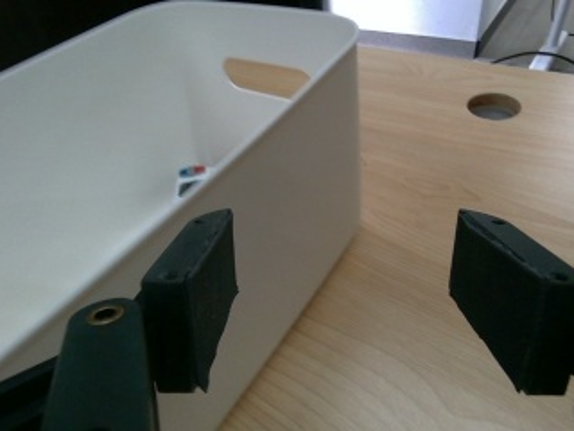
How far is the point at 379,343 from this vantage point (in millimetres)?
233

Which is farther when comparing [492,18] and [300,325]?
[492,18]

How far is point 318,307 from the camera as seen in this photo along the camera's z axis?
25.7 centimetres

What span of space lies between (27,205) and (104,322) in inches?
9.34

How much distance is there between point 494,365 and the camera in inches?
8.30

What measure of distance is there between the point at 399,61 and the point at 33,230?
0.416 metres

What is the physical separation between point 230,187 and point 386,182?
214mm

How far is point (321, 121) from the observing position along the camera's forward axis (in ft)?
0.600

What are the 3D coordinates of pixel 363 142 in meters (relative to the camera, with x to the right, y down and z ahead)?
(0.074, -0.070, 0.371)

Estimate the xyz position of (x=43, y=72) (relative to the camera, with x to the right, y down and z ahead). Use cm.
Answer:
(-14.7, -8.7, 24.4)

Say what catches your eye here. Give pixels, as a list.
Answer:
- car (192,178)

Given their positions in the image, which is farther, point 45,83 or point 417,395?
point 45,83

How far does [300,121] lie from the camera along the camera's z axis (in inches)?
6.51

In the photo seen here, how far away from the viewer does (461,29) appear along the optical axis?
1616 mm

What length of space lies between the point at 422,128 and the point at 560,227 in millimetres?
155

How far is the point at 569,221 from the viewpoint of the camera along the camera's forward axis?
0.265 meters

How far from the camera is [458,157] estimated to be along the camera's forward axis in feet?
1.093

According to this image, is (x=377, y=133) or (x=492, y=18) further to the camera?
(x=492, y=18)
